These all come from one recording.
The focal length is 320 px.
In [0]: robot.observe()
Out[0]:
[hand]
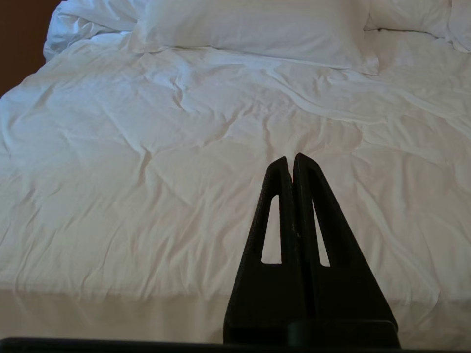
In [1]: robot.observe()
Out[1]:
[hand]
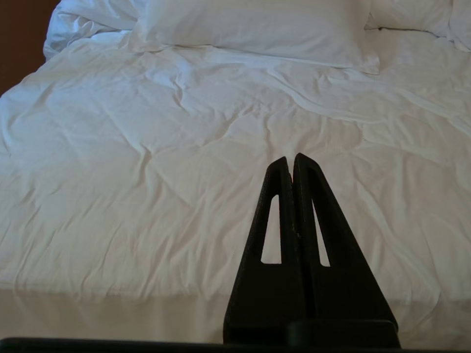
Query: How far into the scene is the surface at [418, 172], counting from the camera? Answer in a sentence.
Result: The surface at [418, 172] sits 55.5 cm from the camera.
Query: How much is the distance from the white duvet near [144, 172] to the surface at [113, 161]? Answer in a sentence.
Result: Between the white duvet near [144, 172] and the surface at [113, 161], the distance is 8.1 cm.
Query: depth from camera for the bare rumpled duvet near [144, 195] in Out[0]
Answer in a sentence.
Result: The bare rumpled duvet near [144, 195] in Out[0] lies at roughly 57.8 cm from the camera.
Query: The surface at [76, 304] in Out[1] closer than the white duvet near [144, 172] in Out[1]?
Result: yes
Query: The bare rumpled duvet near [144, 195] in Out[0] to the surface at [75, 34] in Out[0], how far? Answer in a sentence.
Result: The estimated distance from the surface at [75, 34] in Out[0] to the bare rumpled duvet near [144, 195] in Out[0] is 95.0 cm.
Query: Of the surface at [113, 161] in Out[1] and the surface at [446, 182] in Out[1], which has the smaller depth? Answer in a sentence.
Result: For the surface at [113, 161] in Out[1] versus the surface at [446, 182] in Out[1], closer to the camera is the surface at [446, 182] in Out[1].
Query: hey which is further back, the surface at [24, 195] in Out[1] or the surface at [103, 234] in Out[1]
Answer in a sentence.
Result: Comparing the surface at [103, 234] in Out[1] and the surface at [24, 195] in Out[1], the more distant object is the surface at [24, 195] in Out[1].
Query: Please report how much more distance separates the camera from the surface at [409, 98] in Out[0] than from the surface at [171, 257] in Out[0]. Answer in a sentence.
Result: The front-to-back separation from the surface at [171, 257] in Out[0] back to the surface at [409, 98] in Out[0] is 25.6 cm.
